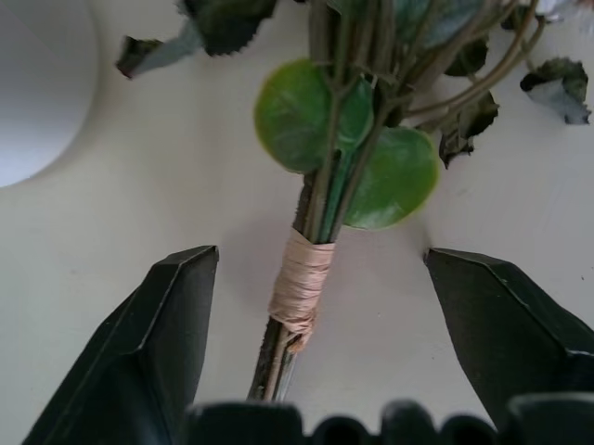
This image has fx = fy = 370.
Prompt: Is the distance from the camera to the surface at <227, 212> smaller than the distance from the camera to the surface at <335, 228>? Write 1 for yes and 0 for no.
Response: 0

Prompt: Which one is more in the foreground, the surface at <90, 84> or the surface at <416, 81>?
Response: The surface at <416, 81>.

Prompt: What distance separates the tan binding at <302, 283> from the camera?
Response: Approximately 0.089 m.

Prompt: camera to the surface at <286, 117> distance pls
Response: Approximately 0.082 m.

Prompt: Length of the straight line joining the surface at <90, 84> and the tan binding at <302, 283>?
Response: Approximately 0.084 m.

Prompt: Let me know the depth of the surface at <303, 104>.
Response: Approximately 0.078 m.

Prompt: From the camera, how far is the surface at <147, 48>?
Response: Approximately 0.099 m.

